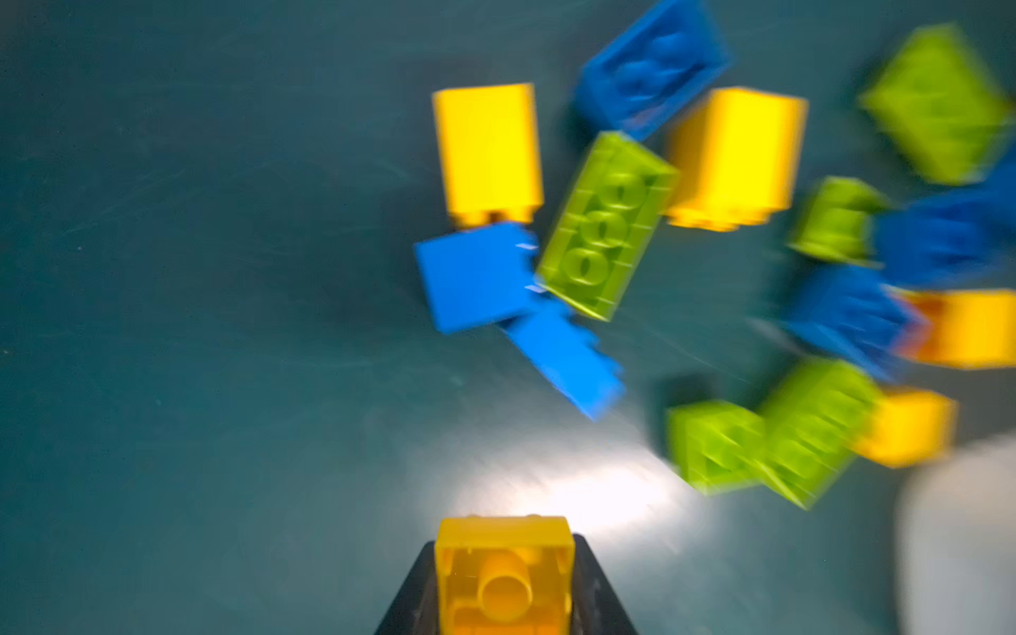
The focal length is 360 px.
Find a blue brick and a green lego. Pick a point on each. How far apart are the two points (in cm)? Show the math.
Blue brick: at (654, 69), depth ≈ 14.5 cm
Green lego: at (619, 197), depth ≈ 15.1 cm
Gap across the image ≈ 4.8 cm
Depth gap = 15.1 − 14.5 = 0.6 cm
Straight-line distance = √(gap across the image² + depth gap²) = √(4.8² + 0.6²) = 4.8 cm
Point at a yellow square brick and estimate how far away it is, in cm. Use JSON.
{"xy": [488, 142], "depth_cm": 12.9}
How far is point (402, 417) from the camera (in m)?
0.169
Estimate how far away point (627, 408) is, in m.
0.184
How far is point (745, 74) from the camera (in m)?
0.169
